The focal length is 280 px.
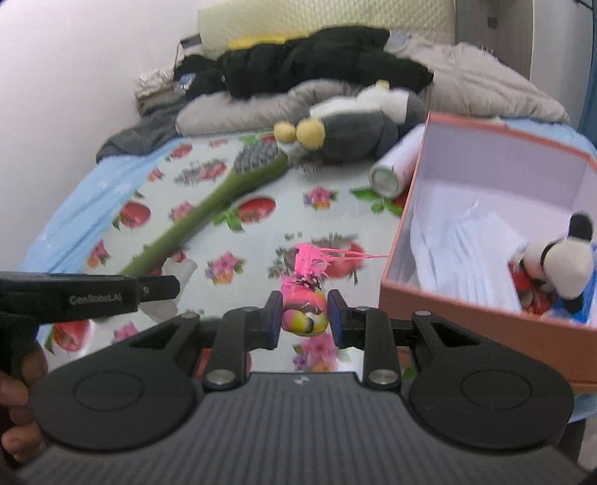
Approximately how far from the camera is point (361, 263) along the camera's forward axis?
33.8 centimetres

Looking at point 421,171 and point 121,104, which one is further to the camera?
point 121,104

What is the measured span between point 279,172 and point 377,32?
2.441 ft

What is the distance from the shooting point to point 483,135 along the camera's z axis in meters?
0.346

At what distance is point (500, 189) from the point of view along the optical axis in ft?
1.264

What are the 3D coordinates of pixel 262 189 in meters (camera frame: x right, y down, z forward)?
(-0.075, -0.074, 0.488)

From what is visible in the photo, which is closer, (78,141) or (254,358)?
(254,358)

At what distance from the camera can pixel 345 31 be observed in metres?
0.778

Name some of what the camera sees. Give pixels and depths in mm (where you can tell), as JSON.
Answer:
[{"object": "orange box", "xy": [418, 239], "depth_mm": 326}, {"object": "small black-and-white plush", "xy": [560, 261]}]

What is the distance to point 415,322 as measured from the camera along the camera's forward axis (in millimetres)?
86

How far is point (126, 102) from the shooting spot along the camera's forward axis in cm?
144.0

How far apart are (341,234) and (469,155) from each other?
9.87 inches

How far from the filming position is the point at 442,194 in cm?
40.6

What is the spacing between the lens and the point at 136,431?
0.034 m

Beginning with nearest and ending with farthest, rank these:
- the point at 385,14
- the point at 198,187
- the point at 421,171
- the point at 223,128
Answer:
the point at 421,171 < the point at 198,187 < the point at 223,128 < the point at 385,14

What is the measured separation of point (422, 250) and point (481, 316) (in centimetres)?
16.2

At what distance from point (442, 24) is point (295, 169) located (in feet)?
6.099

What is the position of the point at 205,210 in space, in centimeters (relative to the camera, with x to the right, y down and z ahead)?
(-16.3, -3.3, 43.7)
